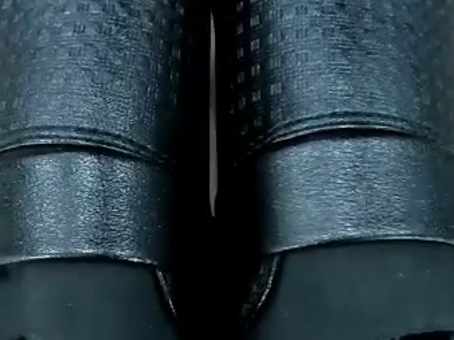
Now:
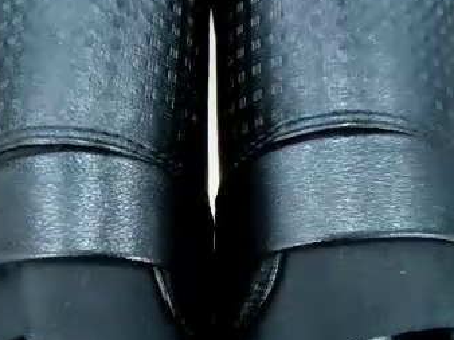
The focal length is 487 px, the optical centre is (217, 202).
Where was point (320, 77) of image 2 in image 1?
moved
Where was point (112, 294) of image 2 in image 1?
moved
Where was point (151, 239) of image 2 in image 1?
moved
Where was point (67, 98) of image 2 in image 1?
moved
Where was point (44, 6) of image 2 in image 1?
moved
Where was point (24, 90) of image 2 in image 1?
moved
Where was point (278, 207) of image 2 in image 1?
moved
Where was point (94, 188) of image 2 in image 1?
moved
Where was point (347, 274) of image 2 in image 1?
moved
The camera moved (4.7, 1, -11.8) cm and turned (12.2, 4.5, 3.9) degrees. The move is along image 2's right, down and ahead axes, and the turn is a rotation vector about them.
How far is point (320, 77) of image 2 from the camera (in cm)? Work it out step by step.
In image 1: it moved, so can't triangulate
Depth ≈ 9.8 cm
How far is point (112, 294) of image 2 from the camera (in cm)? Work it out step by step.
In image 1: it moved, so can't triangulate
Depth ≈ 9.2 cm
